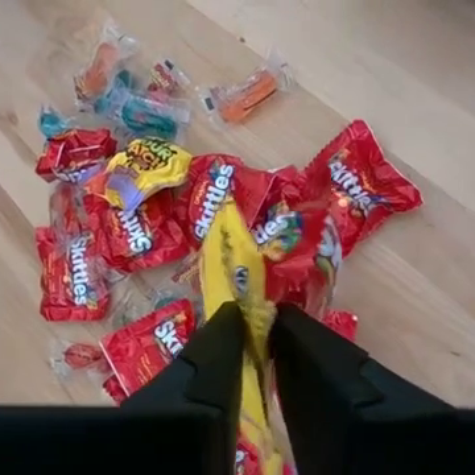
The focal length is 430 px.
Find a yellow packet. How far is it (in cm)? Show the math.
Pixel: (145, 169)
Edges: (104, 190), (180, 149)
Size in the image = sqrt((180 - 104)^2 + (190 - 149)^2) = 86 px
Real size: about 6.4 cm
Depth = focal length * real size / size in the image = 430 * 6.4 / 86 = 32.0 cm
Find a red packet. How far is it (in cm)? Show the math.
Pixel: (375, 193)
Edges: (327, 144), (381, 224)
Size in the image = sqrt((381 - 327)^2 + (224 - 144)^2) = 97 px
Real size: about 6.4 cm
Depth = focal length * real size / size in the image = 430 * 6.4 / 97 = 28.4 cm
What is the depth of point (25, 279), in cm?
38.4
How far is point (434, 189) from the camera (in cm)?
26.7
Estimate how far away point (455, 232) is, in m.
0.261
